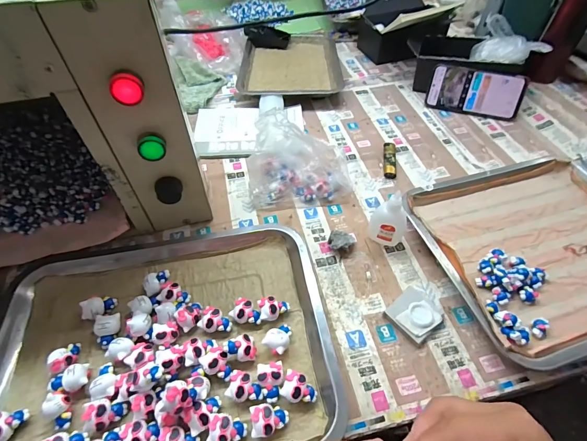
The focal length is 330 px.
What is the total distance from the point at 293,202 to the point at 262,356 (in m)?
0.225

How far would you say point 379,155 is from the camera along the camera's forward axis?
562mm

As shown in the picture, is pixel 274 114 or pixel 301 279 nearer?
pixel 301 279

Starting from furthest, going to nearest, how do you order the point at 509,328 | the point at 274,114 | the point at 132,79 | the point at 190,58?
the point at 190,58 > the point at 274,114 > the point at 509,328 > the point at 132,79

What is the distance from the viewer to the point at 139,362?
12.98 inches

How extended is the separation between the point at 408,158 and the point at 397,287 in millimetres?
249

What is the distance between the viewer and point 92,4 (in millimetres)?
256

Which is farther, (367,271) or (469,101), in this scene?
(469,101)

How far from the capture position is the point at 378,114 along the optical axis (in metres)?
0.639

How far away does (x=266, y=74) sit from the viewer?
714 mm

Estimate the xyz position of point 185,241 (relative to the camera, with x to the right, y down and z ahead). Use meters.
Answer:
(-0.148, 0.028, 0.453)

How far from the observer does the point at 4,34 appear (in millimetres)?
257

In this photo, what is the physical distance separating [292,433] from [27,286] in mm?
345

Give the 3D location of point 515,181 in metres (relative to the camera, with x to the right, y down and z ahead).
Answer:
(0.343, -0.060, 0.512)

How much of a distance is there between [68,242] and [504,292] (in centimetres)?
55.0

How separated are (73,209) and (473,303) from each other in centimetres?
52.9

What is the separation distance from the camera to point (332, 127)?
0.613 m

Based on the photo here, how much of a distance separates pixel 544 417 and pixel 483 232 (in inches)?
29.94

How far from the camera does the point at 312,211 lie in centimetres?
48.7

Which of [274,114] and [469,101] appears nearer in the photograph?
[274,114]

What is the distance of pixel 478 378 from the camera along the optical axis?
1.131 feet

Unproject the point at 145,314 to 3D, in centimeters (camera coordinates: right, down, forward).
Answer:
(-16.0, 10.2, 36.0)

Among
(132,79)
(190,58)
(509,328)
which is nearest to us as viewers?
(132,79)
